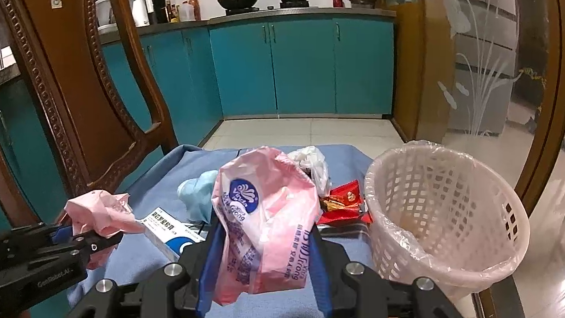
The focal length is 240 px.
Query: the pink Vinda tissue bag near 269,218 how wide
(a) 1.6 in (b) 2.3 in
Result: a
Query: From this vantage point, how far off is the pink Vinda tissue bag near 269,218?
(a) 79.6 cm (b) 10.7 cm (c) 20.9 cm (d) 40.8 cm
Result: b
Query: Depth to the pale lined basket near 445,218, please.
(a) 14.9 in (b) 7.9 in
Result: a
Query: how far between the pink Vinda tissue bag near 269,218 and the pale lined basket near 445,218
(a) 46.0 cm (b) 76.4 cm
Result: a
